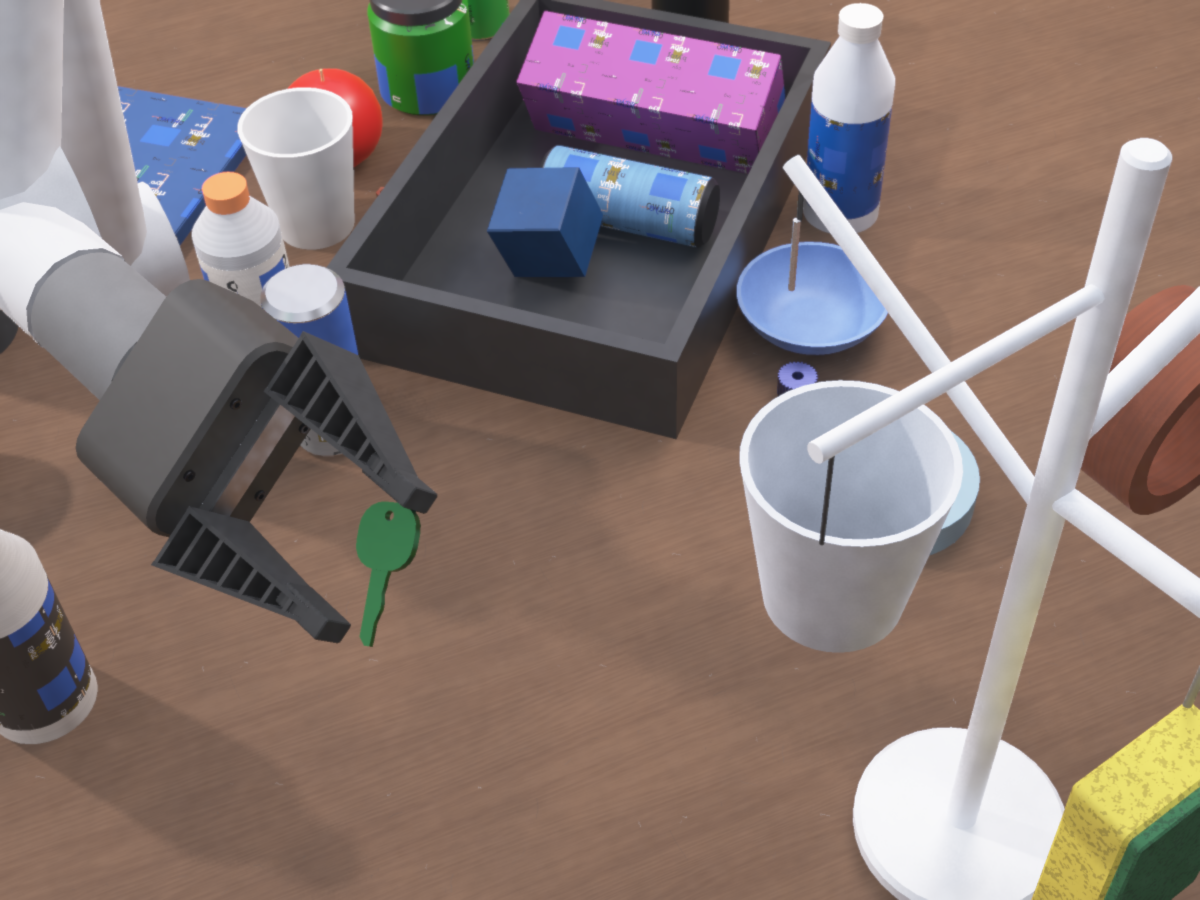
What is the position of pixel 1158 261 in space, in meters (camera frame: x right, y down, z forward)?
(0.419, -0.141, 1.191)

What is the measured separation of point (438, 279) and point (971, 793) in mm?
571

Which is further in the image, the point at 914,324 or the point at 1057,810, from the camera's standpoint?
the point at 1057,810

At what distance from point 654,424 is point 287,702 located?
31.0 cm

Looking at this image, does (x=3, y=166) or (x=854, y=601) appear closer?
(x=854, y=601)

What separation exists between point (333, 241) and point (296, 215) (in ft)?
0.136

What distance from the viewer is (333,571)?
3.343 feet

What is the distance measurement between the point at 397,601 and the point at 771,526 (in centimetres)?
46.9

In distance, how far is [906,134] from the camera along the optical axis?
1303mm

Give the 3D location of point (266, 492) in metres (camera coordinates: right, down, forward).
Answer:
(-0.139, 0.018, 0.663)

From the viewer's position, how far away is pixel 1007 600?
721 mm

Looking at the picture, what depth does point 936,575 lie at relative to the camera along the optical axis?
3.287ft

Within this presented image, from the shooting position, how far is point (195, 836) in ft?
2.940

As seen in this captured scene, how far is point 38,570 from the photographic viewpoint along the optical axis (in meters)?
0.873

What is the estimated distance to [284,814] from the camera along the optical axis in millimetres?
904

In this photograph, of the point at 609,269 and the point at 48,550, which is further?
the point at 609,269

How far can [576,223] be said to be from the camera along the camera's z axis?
1.155 meters
